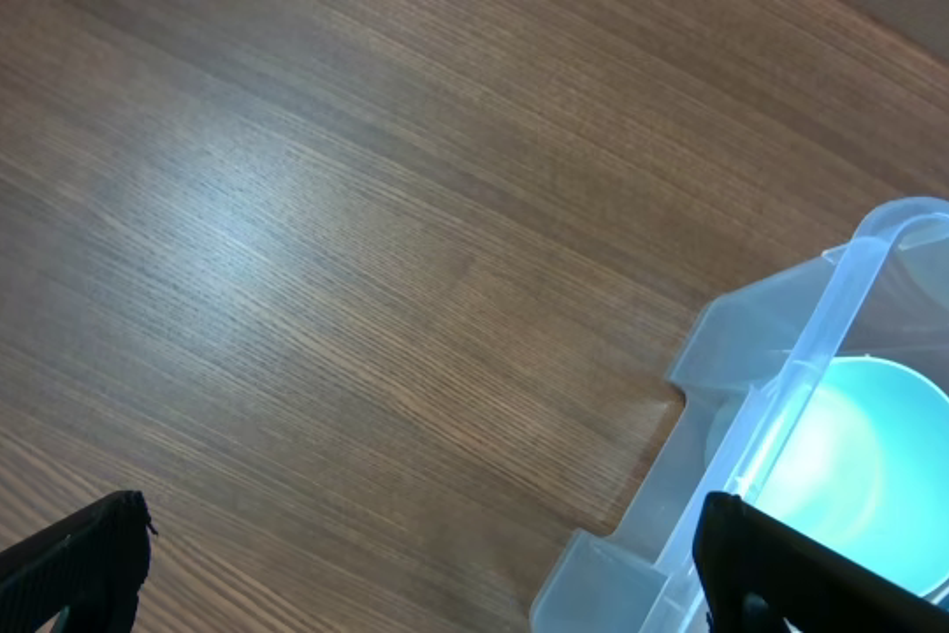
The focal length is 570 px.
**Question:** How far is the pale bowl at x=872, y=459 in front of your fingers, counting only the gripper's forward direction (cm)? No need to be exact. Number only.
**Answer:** 18

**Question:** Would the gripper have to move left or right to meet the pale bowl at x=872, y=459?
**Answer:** right

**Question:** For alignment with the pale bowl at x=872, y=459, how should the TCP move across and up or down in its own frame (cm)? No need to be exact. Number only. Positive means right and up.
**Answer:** 25, -14

